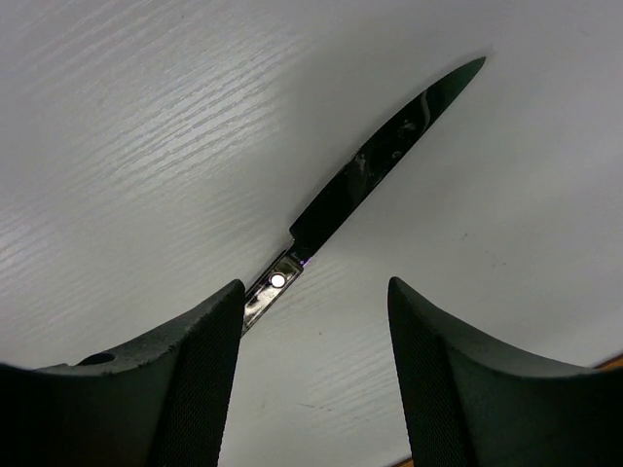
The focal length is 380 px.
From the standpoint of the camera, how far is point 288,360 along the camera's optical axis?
20.4cm

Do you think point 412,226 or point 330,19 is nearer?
point 330,19

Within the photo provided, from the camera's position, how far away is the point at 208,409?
101 millimetres

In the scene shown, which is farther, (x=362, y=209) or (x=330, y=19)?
(x=362, y=209)

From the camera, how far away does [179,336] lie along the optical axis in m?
0.090

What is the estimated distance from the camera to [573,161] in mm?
175

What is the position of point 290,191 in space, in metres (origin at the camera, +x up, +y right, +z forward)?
(0.020, -0.012, 0.174)

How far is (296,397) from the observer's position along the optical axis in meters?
0.213

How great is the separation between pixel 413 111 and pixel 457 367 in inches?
4.66

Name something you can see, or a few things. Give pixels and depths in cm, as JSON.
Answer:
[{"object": "thin knife", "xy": [375, 169], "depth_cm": 16.8}]

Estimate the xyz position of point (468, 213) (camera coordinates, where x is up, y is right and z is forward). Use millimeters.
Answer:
(10, 72, 181)

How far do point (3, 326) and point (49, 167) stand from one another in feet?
0.294

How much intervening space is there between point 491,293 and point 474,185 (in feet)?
0.193

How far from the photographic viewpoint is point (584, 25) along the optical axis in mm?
156

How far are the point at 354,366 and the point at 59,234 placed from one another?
161 millimetres

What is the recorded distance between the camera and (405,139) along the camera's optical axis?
16.4cm

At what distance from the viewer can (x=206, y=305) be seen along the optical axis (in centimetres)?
11.5

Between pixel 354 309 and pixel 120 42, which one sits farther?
pixel 354 309
